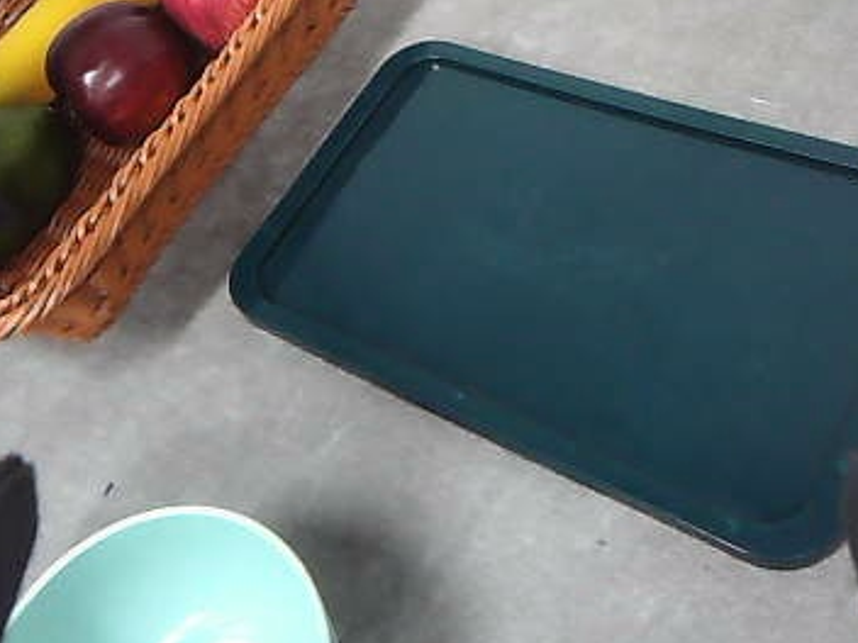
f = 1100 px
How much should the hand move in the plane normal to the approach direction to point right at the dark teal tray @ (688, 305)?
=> right: 9 cm and down: 10 cm
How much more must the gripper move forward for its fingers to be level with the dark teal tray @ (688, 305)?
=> 26 cm
